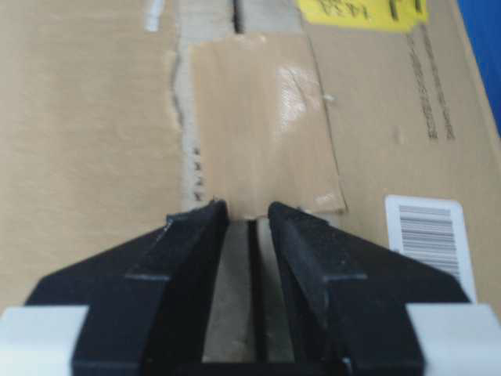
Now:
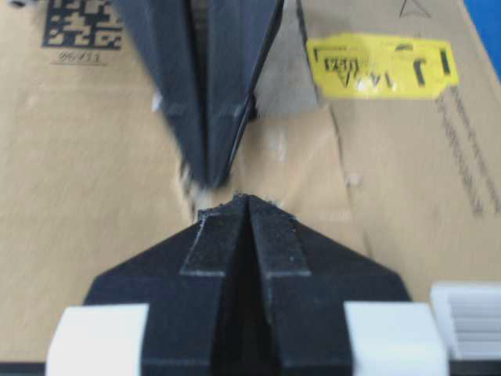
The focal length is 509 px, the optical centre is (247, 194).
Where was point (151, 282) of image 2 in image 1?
on the gripper
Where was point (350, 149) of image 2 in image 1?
[325, 71]
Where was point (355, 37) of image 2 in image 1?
out of view
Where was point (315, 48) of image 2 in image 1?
out of view
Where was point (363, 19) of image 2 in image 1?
out of view
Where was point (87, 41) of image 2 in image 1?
out of view
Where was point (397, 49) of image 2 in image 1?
out of view
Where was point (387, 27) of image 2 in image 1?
out of view
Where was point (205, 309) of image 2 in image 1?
on the gripper
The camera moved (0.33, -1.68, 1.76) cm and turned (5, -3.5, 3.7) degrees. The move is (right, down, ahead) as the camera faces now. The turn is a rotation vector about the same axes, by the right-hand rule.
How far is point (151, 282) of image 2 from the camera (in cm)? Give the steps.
In image 1: it moves with the camera, so can't triangulate
Depth by eye ≈ 9.6 cm
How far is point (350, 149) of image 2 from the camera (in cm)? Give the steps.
In image 1: (325, 71)
Lens distortion: small
Without the rotation = (325, 71) rotated by (-5, 3.5, -3.7) degrees = (349, 110)
Disparity in y = 110 − 149 = -39 px
Pixels from centre = 110 − 194 = -84 px
Depth = (focal length × move down − pixels from centre × move ahead) / disparity = (509 × (-1.68) − (-84) × 1.76) / (-39) = (-855.12 − (-147.84)) / (-39) = -707.28 / (-39) = 18.1 cm
